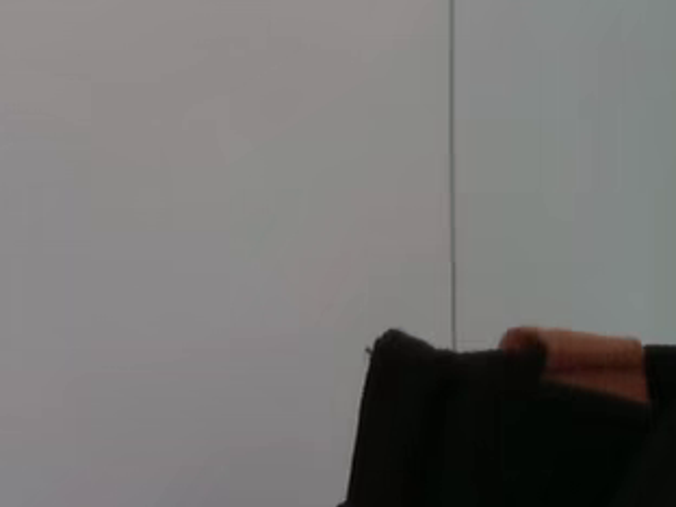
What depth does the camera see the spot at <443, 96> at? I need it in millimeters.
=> The depth is 584 mm.
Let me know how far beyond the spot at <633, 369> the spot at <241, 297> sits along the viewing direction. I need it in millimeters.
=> Approximately 249 mm.
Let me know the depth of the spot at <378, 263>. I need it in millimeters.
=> 555 mm or so.
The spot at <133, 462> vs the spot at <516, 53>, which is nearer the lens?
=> That's the spot at <133, 462>.
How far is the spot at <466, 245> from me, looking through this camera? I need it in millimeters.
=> Its depth is about 594 mm.
